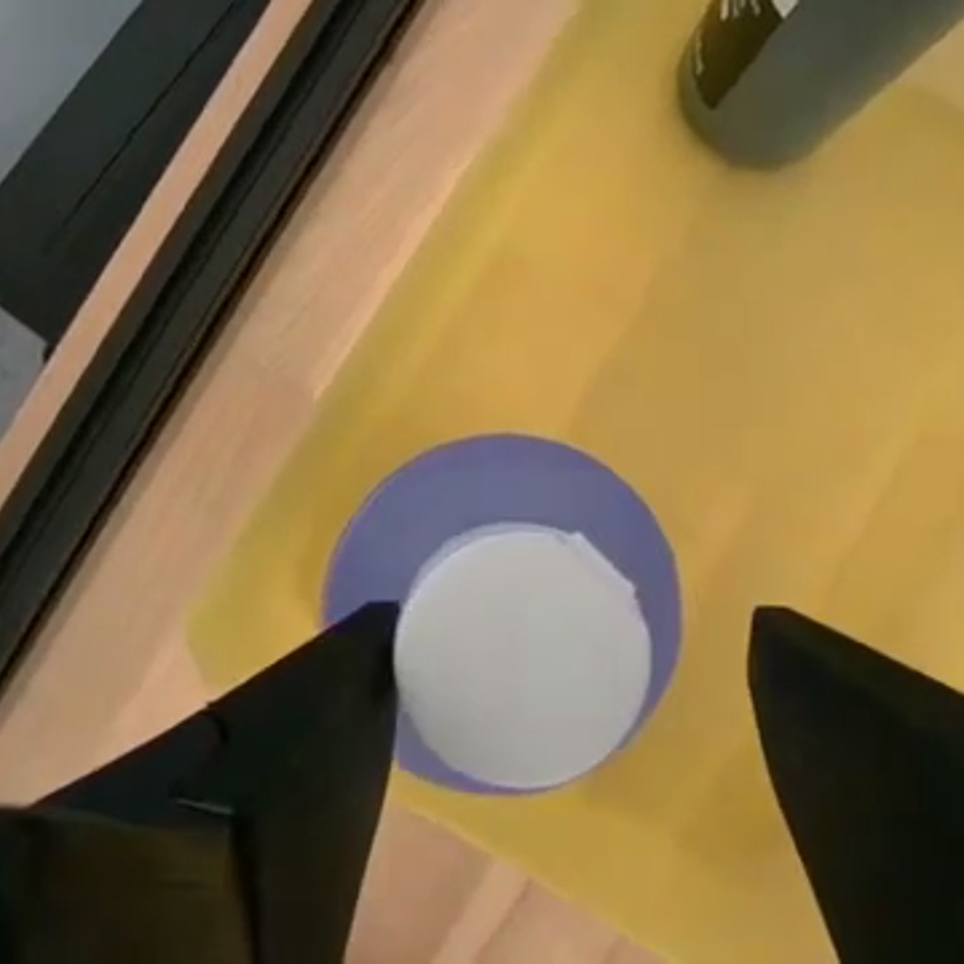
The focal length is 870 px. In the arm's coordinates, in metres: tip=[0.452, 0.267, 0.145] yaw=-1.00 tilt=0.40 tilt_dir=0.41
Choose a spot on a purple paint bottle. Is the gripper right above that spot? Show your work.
Purple paint bottle: pixel (499, 617)
Spot straight below the gripper: (572, 642)
Gap right in the picture ~ -0.011 m
Gap up in the picture ~ 0.006 m
Picture right, in the arm's axes = (cos(yaw), sin(yaw)) = (cos(-1.00), sin(-1.00)) = (0.540, -0.841)
Picture up, in the arm's axes = (-sin(yaw), cos(yaw)) = (0.841, 0.540)
Move = gap right * picture right + gap up * picture up = -0.011 * (0.540, -0.841) + 0.006 * (0.841, 0.540) = (-0.001, 0.012) m
Goal = tip + move = (0.452, 0.267) + (-0.001, 0.012) = (0.451, 0.279) m
Length of the move = sqrt((-0.001)**2 + 0.012**2) = 0.012 m
Lined up (within 0.02 m)? 0.012 < 0.02, so yes
